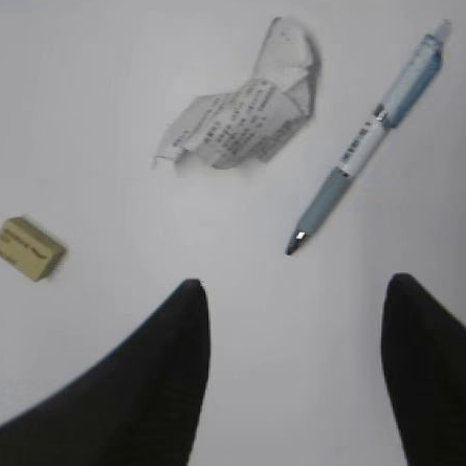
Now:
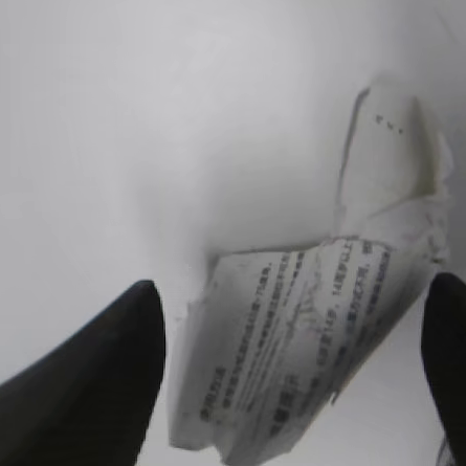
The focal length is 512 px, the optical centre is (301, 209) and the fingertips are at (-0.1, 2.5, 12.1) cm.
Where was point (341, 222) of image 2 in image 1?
[256, 75]
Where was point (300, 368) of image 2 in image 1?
[222, 120]
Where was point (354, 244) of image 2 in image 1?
[258, 81]
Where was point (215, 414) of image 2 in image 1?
[180, 144]
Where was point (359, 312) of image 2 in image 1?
[255, 106]
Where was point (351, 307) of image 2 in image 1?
[251, 103]
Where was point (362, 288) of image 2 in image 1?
[258, 97]
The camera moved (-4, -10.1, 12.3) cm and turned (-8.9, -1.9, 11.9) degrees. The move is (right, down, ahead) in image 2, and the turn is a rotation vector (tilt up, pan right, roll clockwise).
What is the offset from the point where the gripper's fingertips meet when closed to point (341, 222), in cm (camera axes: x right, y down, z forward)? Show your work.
Same point in image 1: (256, 75)
Lens distortion: small
Without the rotation = (256, 75) rotated by (8.9, 1.9, -11.9) degrees = (235, -2)
Disparity in y = -2 - 222 = -224 px
Pixels from centre = -2 - 209 = -211 px
Depth = (focal length · move down - pixels from centre · move ahead) / disparity = (512 · (-10.1) - (-211) · 12.3) / (-224) = (-5171.2 - (-2595.3)) / (-224) = -2575.9 / (-224) = 11.5 cm
Right of the camera = (x - centre x) · depth / focal length = (341 - 301) · 11.5 / 512 = 0.9 cm
Down from the camera = (y - centre y) · depth / focal length = (222 - 209) · 11.5 / 512 = 0.3 cm
Offset = (right, down, depth) - fingertips = (0.9, 0.3, 11.5) - (-0.1, 2.5, 12.1) = (1.0, -2.2, -0.6) cm
Between the fingers? no
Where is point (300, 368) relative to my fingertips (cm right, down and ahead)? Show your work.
Same point in image 1: (222, 120)
Lens distortion: small
Without the rotation = (222, 120) rotated by (8.9, 1.9, -11.9) degrees = (211, 54)
Disparity in y = 54 - 368 = -314 px
Pixels from centre = 54 - 209 = -155 px
Depth = (focal length · move down - pixels from centre · move ahead) / disparity = (512 · (-10.1) - (-155) · 12.3) / (-314) = (-5171.2 - (-1906.5)) / (-314) = -3264.7 / (-314) = 10.4 cm
Right of the camera = (x - centre x) · depth / focal length = (300 - 301) · 10.4 / 512 = 0.0 cm
Down from the camera = (y - centre y) · depth / focal length = (368 - 209) · 10.4 / 512 = 3.2 cm
Offset = (right, down, depth) - fingertips = (0.0, 3.2, 10.4) - (-0.1, 2.5, 12.1) = (0.1, 0.7, -1.7) cm
Between the fingers? yes
